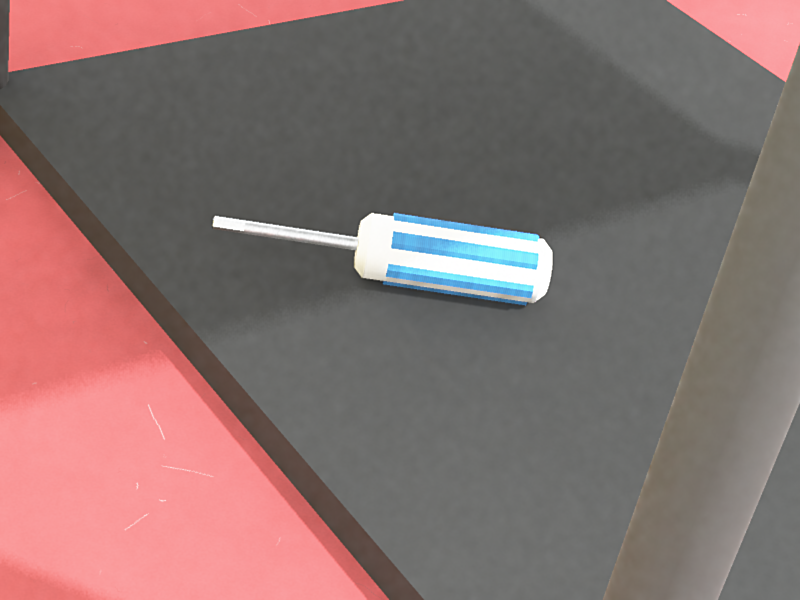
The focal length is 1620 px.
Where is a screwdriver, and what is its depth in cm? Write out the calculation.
Position in the image: (432, 255)
Edge pixels: (213, 222), (550, 272)
Size in pixels = sqrt((550 - 213)^2 + (272 - 222)^2) = 341 px
True size ≈ 10.8 cm
Distance = focal length * true size / size in pixels = 1620 * 10.8 / 341 = 51.3 cm
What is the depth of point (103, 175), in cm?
54.3
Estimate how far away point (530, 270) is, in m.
0.51
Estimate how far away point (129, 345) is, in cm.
49.5
